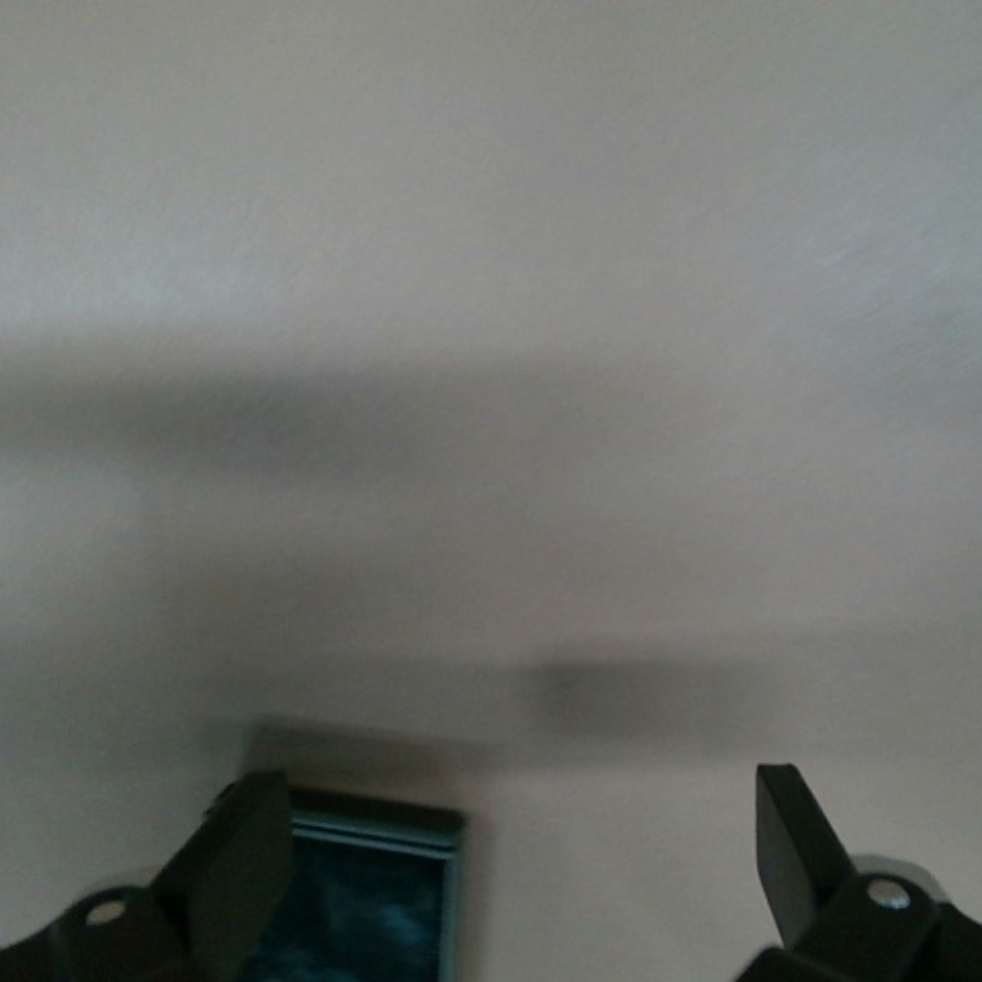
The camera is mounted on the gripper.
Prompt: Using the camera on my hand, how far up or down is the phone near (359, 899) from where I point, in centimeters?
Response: The gripper-frame vertical offset from the gripper line to the phone near (359, 899) comes out to 5.4 centimeters down.

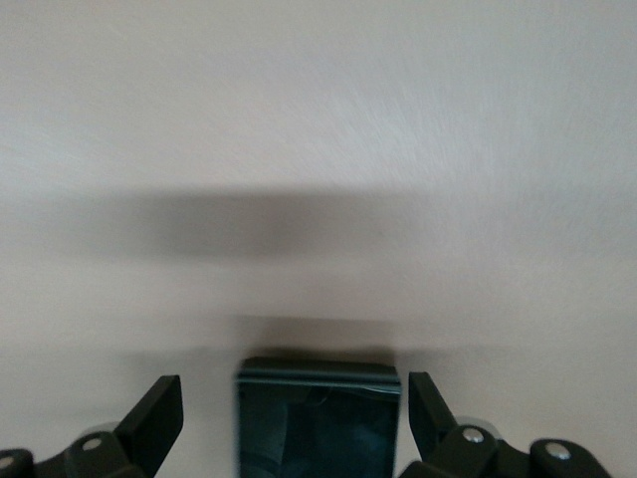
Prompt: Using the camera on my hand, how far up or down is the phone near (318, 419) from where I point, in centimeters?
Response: The gripper-frame vertical offset from the gripper line to the phone near (318, 419) comes out to 1.7 centimeters down.

